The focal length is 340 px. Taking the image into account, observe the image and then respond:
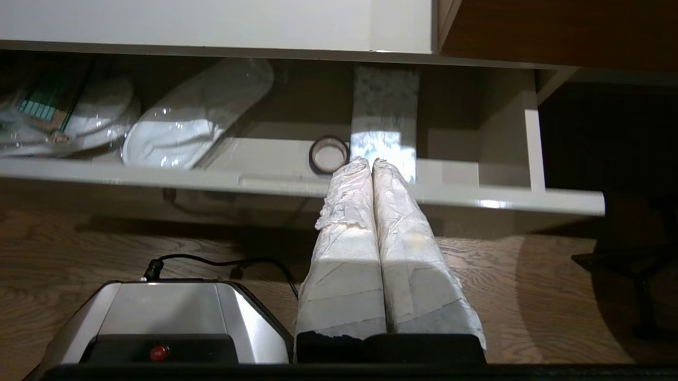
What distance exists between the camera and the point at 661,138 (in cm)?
97.8

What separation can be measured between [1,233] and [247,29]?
1.02 metres

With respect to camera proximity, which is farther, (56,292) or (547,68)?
(56,292)

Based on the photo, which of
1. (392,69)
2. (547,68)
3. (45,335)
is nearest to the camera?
(547,68)

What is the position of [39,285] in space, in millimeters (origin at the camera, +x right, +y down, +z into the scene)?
(-780, 239, 871)

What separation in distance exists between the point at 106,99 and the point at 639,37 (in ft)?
2.23

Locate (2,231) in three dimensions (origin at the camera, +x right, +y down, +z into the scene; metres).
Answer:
(-0.911, 0.104, 0.906)

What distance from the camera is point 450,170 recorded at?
0.53 metres

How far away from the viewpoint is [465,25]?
298 millimetres

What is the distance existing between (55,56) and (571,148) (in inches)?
46.39

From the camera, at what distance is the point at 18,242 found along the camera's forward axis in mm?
897

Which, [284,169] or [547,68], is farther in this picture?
[284,169]

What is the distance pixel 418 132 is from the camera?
1.780 feet

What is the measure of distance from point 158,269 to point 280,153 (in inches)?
14.75

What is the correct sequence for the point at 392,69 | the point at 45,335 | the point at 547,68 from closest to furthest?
1. the point at 547,68
2. the point at 392,69
3. the point at 45,335

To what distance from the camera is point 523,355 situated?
0.84 meters

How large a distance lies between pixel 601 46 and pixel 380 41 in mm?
202

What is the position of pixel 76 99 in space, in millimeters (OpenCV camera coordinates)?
(-415, -145, 527)

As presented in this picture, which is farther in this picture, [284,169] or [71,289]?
[71,289]

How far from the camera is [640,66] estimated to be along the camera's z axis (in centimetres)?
33.7

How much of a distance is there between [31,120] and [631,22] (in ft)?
2.42

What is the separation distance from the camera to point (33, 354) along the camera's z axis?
0.83 meters

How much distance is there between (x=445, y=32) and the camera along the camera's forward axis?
1.051 ft
